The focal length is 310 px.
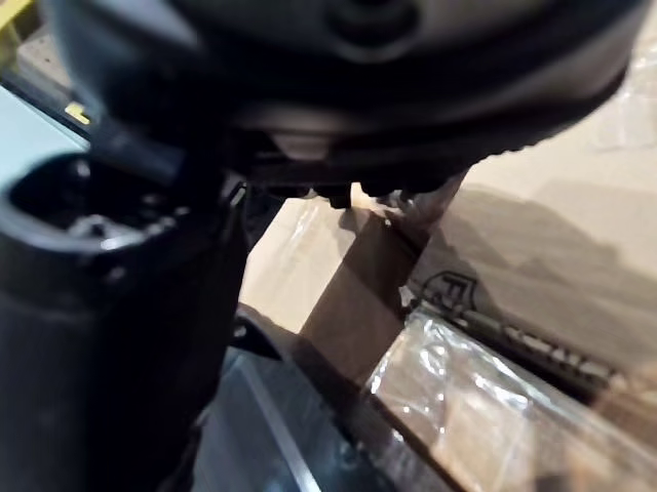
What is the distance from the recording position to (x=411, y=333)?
0.365 ft

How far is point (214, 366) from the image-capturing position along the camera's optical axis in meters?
0.06

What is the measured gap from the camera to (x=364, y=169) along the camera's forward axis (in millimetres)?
65

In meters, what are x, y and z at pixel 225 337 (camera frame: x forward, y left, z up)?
(0.063, 0.023, -0.018)

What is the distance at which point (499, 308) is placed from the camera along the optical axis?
98mm

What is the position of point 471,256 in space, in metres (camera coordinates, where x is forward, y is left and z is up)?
(0.113, -0.049, -0.002)

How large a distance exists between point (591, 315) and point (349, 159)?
0.07 metres

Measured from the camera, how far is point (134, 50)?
4.2 cm

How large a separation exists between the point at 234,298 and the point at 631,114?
0.13 m

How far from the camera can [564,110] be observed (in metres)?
0.05

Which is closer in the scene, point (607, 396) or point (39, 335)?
point (39, 335)

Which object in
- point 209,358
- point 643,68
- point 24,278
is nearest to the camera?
point 24,278

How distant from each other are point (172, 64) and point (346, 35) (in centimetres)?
2.4

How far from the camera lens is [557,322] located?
0.09 m

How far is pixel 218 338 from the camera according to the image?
0.06 meters

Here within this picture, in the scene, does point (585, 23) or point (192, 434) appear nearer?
point (585, 23)

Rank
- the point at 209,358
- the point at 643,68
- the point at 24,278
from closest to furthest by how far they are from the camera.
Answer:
the point at 24,278 → the point at 209,358 → the point at 643,68

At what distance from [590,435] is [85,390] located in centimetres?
10.0

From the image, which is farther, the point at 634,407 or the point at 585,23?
the point at 634,407

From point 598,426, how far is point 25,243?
4.35 inches

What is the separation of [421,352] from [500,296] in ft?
0.10

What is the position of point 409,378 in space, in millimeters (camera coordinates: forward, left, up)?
(106, -25, -44)

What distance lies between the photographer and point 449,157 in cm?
6.0
